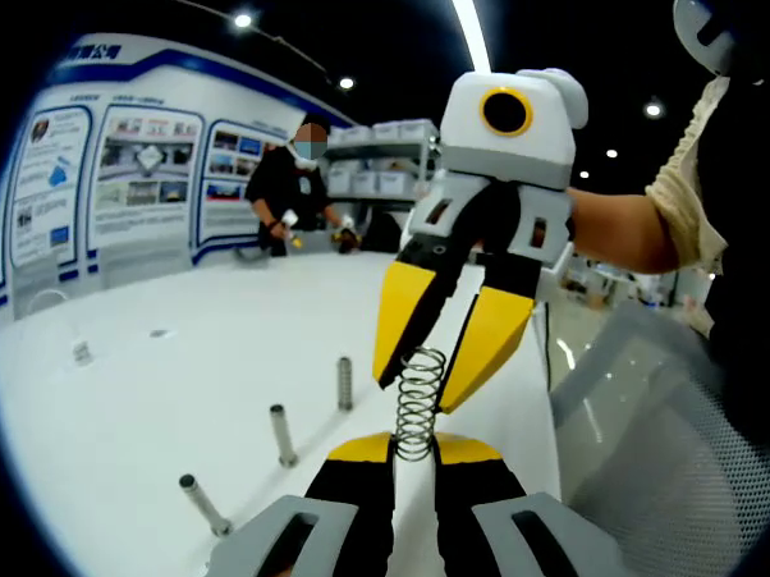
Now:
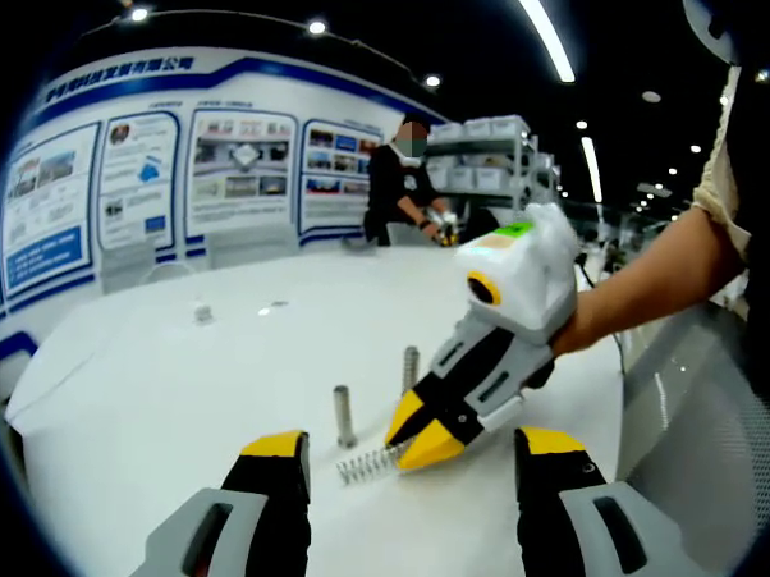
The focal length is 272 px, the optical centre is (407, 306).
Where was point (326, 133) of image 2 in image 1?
[232, 135]
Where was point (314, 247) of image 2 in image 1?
[208, 260]
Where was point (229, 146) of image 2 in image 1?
[135, 147]
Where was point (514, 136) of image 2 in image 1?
[422, 140]
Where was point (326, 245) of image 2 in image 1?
[220, 256]
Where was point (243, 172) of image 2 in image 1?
[146, 176]
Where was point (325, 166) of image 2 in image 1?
[227, 171]
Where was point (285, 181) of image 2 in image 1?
[186, 186]
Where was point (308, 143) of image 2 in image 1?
[213, 146]
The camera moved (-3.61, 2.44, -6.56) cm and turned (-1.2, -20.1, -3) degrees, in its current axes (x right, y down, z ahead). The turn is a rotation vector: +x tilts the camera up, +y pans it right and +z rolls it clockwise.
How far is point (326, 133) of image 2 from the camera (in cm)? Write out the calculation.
Match in image 1: (232, 135)
Lens distortion: too large to triangulate
Estimated depth ≈ 208.7 cm
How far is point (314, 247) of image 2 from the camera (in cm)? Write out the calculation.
Match in image 1: (208, 260)
Lens distortion: too large to triangulate
Estimated depth ≈ 238.5 cm
